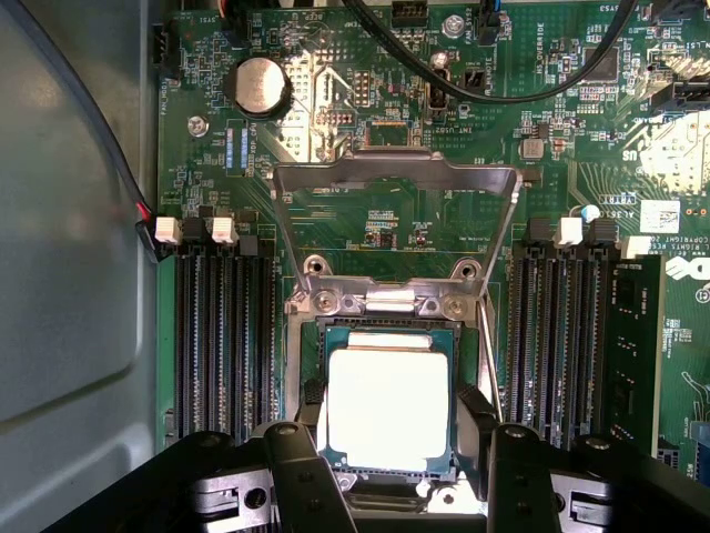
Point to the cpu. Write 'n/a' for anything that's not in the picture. column 388, row 389
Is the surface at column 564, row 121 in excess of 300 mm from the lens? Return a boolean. false
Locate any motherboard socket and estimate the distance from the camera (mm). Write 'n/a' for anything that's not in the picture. column 391, row 304, 157 mm
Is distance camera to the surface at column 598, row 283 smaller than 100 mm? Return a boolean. false
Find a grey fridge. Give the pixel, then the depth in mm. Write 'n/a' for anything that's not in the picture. n/a
